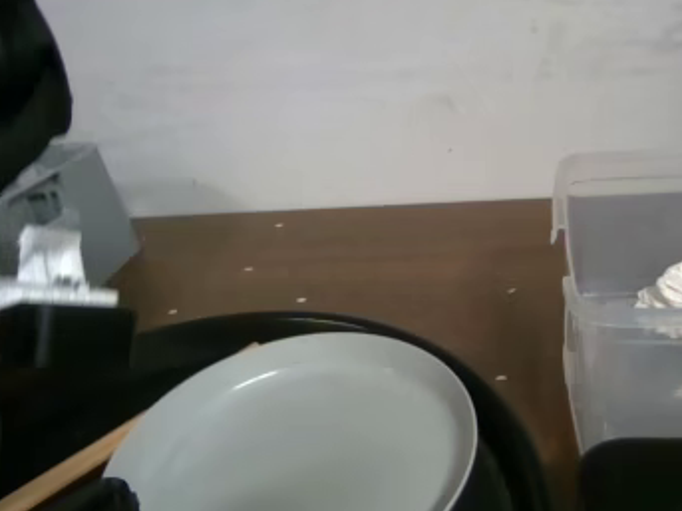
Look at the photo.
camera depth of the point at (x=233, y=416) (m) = 0.380
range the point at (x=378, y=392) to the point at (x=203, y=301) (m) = 0.209
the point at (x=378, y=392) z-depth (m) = 0.372
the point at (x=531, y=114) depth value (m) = 0.570
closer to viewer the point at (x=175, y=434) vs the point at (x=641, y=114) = point at (x=175, y=434)
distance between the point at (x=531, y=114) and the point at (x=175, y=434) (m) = 0.401
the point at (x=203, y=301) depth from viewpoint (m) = 0.531
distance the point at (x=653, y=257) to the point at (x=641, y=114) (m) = 0.199
